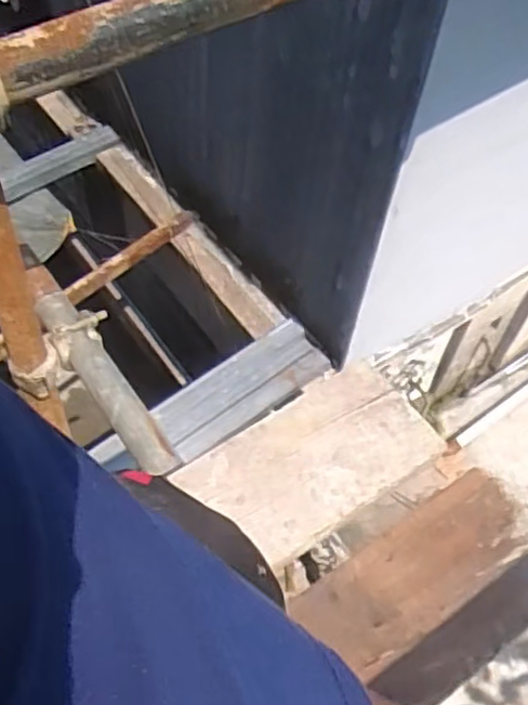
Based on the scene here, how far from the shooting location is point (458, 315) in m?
2.875

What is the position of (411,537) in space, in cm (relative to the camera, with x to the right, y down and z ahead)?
(15.4, 19.4, 77.0)

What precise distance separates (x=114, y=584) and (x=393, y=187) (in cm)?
187.0

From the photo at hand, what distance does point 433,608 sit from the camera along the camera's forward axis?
2.411 ft

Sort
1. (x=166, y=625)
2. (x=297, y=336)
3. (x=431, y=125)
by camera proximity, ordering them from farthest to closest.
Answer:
1. (x=297, y=336)
2. (x=431, y=125)
3. (x=166, y=625)

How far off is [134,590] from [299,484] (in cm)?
63.3

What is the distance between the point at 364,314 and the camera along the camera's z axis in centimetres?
239.5

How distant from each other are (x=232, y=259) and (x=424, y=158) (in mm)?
1104

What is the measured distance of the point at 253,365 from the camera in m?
2.613

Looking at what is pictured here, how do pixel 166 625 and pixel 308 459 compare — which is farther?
pixel 308 459

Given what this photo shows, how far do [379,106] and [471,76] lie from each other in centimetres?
21.7

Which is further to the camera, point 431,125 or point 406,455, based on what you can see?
point 431,125

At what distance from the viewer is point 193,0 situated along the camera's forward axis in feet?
1.897

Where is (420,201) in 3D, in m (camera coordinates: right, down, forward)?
(0.438, -0.424, 2.086)

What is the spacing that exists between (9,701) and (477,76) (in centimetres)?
185.6

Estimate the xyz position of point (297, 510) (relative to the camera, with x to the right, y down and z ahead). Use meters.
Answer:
(0.035, 0.170, 0.781)

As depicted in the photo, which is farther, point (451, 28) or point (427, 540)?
point (451, 28)

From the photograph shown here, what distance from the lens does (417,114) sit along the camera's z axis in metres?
1.729

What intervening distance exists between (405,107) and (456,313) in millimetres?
1264

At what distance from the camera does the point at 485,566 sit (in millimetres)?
758

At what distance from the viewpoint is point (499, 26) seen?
5.476 feet

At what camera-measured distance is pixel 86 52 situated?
1.787 feet

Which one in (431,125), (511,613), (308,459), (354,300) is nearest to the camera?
(511,613)
